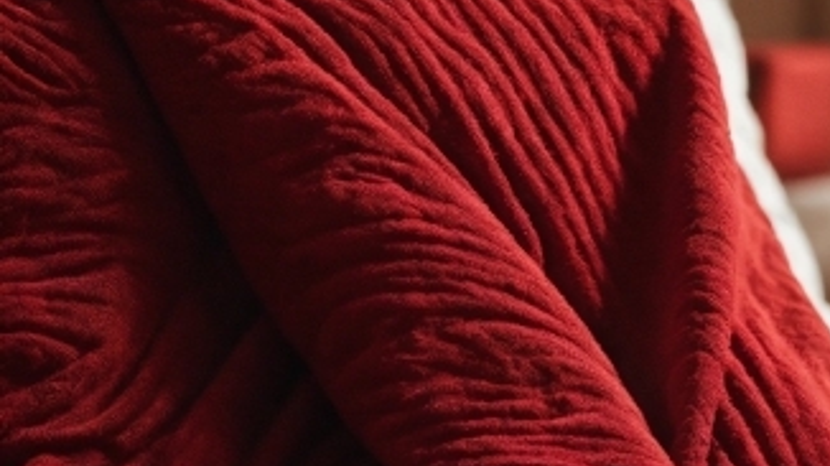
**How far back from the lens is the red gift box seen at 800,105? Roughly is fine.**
About 229cm.

